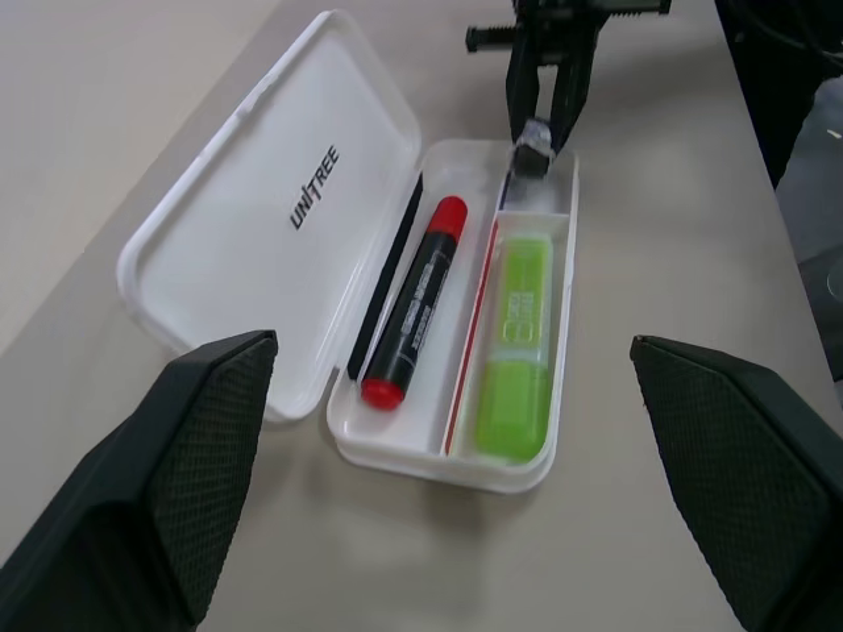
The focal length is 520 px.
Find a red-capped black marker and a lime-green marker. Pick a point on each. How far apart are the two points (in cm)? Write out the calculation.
Red-capped black marker: pixel (390, 369), depth ≈ 22.5 cm
Lime-green marker: pixel (514, 408), depth ≈ 20.7 cm
Offset in the image plane ≈ 5.2 cm
Depth offset = 22.5 − 20.7 = 1.8 cm
Distance = √(offset in the image plane² + depth offset²) = √(5.2² + 1.8²) = 5.5 cm
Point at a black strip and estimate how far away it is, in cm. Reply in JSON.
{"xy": [364, 339], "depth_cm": 24.9}
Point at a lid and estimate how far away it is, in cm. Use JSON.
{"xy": [270, 236], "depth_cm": 21.5}
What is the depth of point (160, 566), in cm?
6.1
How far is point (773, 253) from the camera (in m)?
0.248
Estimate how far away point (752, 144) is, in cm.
30.0
